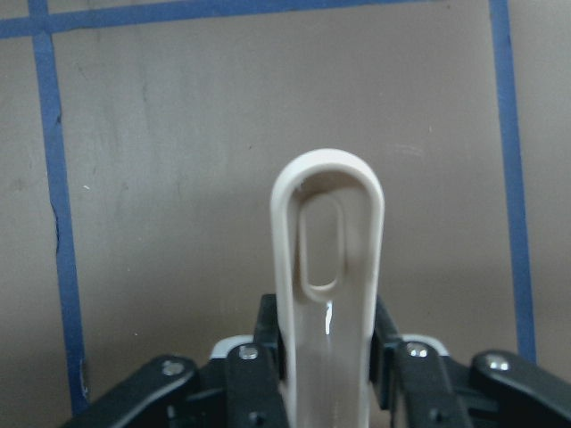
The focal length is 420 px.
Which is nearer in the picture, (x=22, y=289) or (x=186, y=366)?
(x=186, y=366)

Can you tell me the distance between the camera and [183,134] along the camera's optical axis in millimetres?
217

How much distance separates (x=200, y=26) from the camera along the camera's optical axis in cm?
21.7

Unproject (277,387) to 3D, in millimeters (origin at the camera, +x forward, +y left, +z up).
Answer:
(87, 3, -36)

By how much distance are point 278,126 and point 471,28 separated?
11.4cm

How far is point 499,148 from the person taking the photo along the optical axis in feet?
0.721

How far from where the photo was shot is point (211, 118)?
0.218 m

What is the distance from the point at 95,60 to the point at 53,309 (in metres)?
0.132

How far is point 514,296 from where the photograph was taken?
221 millimetres

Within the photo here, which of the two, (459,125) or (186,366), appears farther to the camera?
(459,125)

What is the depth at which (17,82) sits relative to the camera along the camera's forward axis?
216 millimetres

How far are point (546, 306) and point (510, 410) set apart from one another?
5.92 inches

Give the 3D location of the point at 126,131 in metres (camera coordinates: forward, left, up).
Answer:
(0.217, 0.087, 0.043)

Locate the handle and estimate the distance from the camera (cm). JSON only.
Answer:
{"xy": [327, 259], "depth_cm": 21.9}

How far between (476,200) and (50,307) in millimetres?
231

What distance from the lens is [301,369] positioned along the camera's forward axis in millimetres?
156

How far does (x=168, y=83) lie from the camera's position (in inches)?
8.54
